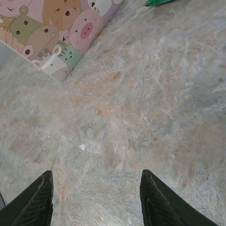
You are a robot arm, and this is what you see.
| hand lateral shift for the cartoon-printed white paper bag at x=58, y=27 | 2.3 in left |
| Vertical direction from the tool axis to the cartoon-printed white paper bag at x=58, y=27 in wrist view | up |
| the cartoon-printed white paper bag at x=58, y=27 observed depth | 11.2 in |
